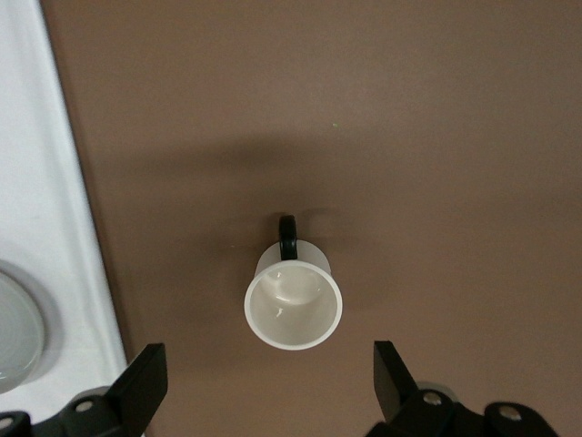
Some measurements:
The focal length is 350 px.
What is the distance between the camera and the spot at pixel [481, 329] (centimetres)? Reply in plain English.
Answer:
Relative to the camera, the spot at pixel [481, 329] sits at a depth of 43.8 cm.
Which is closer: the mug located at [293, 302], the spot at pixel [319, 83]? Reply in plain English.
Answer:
Looking at the mug located at [293, 302] and the spot at pixel [319, 83], the camera sits closer to the spot at pixel [319, 83].
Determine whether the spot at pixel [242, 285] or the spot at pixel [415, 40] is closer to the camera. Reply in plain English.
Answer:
The spot at pixel [242, 285] and the spot at pixel [415, 40] differ in depth, and the closer of them is the spot at pixel [415, 40].
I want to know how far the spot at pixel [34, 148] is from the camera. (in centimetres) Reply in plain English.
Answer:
The picture puts the spot at pixel [34, 148] at a depth of 38.9 cm.
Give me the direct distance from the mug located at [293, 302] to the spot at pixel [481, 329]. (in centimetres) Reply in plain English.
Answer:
Measured in 3D, the distance from the mug located at [293, 302] to the spot at pixel [481, 329] is 23.9 cm.
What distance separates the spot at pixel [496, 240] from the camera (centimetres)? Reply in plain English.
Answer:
The depth of the spot at pixel [496, 240] is 41.0 cm.
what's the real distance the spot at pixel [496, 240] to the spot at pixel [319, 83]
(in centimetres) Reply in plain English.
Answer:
The Euclidean distance from the spot at pixel [496, 240] to the spot at pixel [319, 83] measures 27.2 cm.
